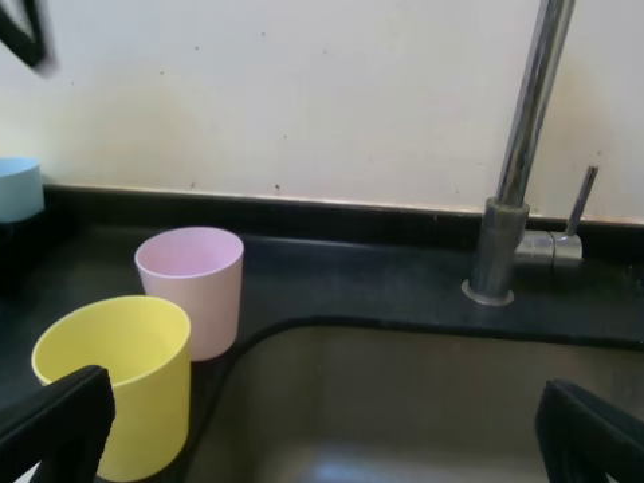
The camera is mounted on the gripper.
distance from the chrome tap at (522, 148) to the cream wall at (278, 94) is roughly 25.9 cm
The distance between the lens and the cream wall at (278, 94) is 48.0 cm.
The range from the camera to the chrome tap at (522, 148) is 35.4 cm.
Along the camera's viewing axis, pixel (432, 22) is 43.2 cm out.
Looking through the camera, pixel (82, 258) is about 46.7 cm away.
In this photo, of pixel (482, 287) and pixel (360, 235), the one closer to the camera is pixel (482, 287).
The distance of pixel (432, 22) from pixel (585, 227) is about 27.9 cm.
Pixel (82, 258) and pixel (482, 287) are 40.9 cm apart.
